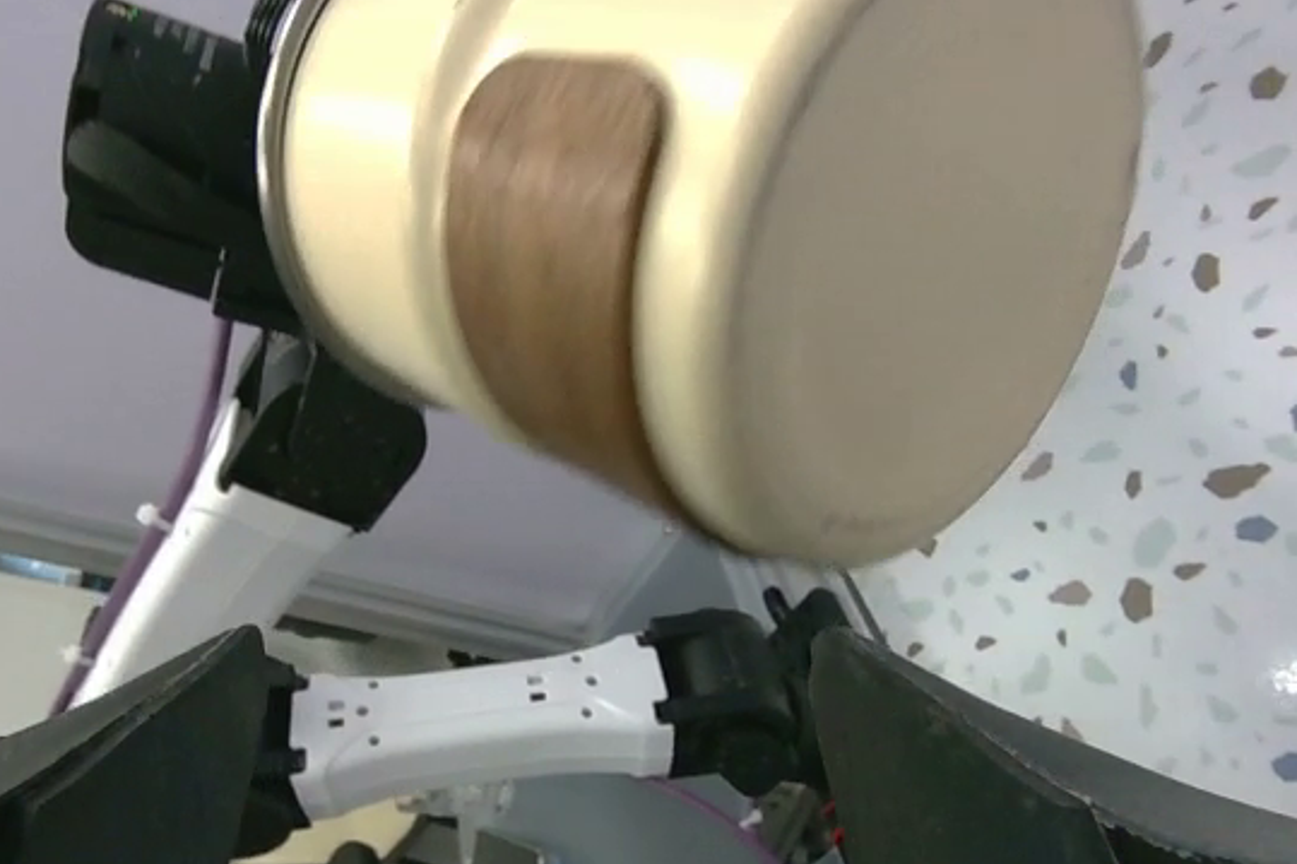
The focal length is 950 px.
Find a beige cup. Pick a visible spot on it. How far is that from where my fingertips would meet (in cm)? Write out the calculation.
Where the fingertips would meet: at (537, 648), depth ≈ 14.9 cm
Beige cup: at (749, 225), depth ≈ 7.1 cm
Forward = object depth − fingertip depth = 7.1 − 14.9 = -7.8 cm
Right of the fingertips ≈ 1.7 cm
Down from the fingertips ≈ -4.1 cm
Total distance = √(forward² + right² + down²) = √((-7.8)² + 1.7² + (-4.1)²) = 9.0 cm
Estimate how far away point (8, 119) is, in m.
0.529
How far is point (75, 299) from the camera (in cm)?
60.8
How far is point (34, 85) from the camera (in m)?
0.518
